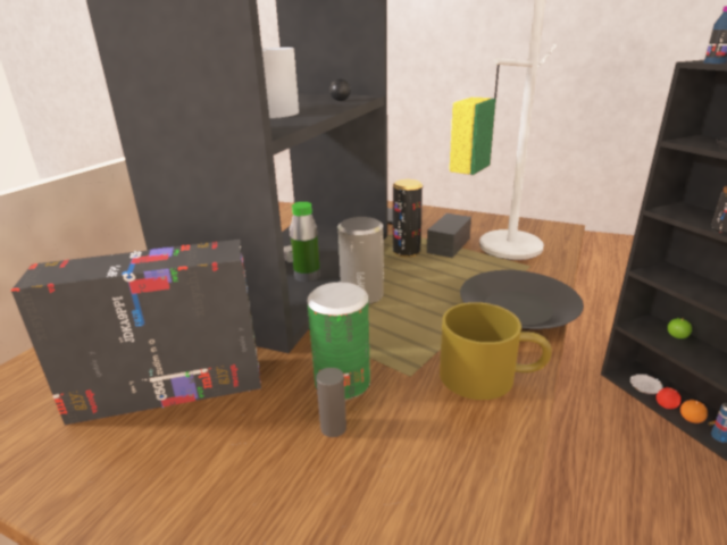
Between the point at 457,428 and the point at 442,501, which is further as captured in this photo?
the point at 457,428

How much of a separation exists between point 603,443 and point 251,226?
63.15 inches

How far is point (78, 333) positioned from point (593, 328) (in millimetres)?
2289

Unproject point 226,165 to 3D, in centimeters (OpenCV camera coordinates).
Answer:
(-15.3, -12.0, 54.7)

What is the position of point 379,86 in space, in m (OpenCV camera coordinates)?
(0.029, -0.323, 0.851)

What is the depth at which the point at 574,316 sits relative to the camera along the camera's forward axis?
666mm

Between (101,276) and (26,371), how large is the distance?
0.255 metres

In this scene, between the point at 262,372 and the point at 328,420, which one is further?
the point at 262,372

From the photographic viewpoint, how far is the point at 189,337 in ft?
1.727

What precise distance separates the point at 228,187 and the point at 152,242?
15.7 cm

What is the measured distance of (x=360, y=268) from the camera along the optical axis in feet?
2.338

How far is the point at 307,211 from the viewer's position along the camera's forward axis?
743 millimetres

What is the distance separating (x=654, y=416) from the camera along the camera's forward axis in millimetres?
1795

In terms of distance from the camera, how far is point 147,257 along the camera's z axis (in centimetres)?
51.6

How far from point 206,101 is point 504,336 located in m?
0.432

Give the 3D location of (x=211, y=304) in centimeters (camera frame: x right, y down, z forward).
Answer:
(-16.0, 3.4, 51.7)

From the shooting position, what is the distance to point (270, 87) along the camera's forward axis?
654 mm

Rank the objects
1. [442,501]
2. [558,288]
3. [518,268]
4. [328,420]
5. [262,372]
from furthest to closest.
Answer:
[518,268]
[558,288]
[262,372]
[328,420]
[442,501]

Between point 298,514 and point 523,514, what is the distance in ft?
0.641

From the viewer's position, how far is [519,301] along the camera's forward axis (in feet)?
2.420

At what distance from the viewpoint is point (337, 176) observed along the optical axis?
954 mm

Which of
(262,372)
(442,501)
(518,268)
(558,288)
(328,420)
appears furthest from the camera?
(518,268)
